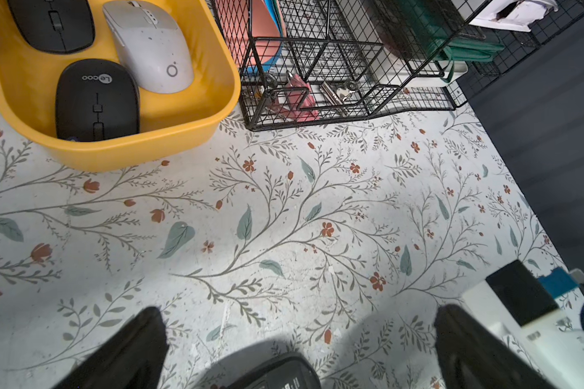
Operator: 40 cm forward along the gripper axis — would that still leave it short of the white mouse at (148, 36)?
Robot: no
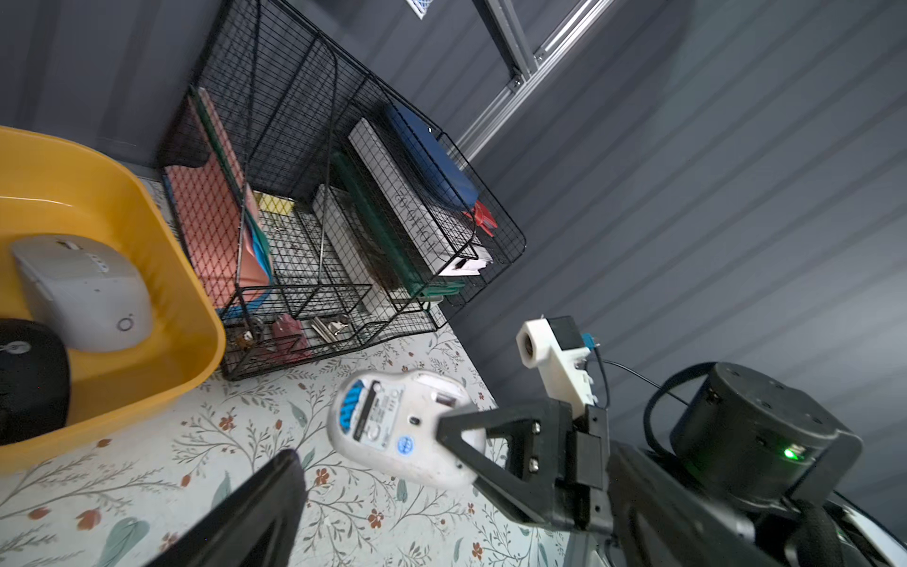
Operator: 7 cm forward along the gripper axis — would that still leave it short of the white mouse at (83, 286)?
Robot: yes
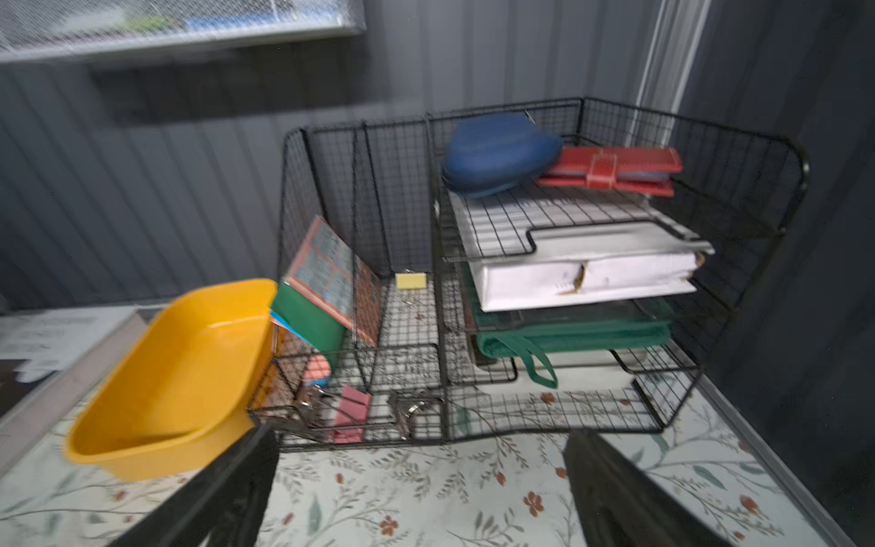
Operator: 11 cm forward along the gripper axis — would that still leave it short of the yellow storage box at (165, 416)?
Robot: yes
